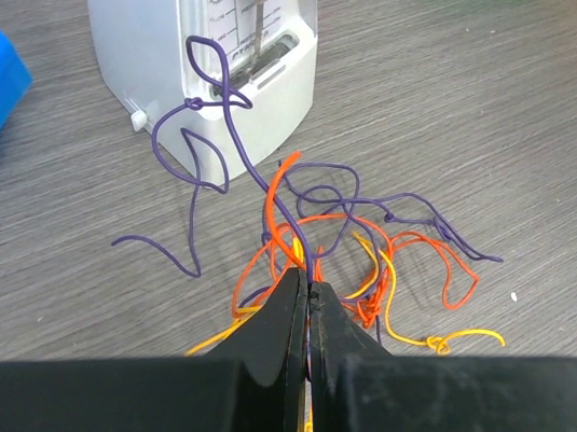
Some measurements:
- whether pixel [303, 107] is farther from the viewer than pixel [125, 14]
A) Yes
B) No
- A
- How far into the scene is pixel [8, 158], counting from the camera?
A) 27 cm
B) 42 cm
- A
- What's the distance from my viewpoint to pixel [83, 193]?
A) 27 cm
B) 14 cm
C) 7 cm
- A
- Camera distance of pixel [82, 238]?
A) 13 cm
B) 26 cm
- B
